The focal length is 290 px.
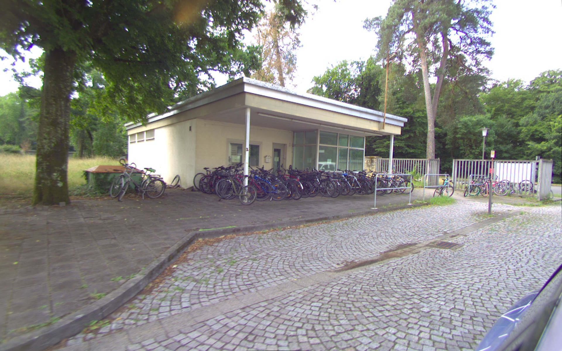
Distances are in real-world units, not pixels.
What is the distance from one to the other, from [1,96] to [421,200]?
1644 cm

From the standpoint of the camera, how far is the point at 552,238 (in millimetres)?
6730

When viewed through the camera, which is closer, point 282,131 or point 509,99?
point 282,131

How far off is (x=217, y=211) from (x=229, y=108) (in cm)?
393

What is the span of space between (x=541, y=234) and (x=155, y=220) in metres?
9.25

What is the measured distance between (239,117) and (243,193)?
12.5 ft

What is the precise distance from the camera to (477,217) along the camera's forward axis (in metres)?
9.47

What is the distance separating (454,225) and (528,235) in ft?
5.17

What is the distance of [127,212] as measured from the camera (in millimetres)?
6989

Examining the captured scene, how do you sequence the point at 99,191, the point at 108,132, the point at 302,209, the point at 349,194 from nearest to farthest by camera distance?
the point at 302,209 → the point at 99,191 → the point at 349,194 → the point at 108,132

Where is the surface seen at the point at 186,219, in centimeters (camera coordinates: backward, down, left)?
(-665, 104, 207)

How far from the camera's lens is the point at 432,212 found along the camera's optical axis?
32.9 ft

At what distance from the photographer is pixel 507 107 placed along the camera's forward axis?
5567cm

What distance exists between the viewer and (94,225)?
5702 mm

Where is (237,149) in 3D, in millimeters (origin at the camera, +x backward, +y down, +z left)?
(-16719, -1236, 2261)

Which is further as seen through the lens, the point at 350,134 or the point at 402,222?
the point at 350,134

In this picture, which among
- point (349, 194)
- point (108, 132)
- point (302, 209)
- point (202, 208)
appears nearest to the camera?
point (202, 208)

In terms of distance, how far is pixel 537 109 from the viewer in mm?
50365

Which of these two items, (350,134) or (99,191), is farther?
(350,134)

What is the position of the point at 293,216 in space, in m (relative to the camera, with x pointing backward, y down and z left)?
(-7.62, 1.12, -0.42)

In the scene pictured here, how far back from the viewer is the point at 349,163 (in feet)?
51.4

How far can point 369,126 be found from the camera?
43.5 ft

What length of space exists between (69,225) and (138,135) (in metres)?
16.1
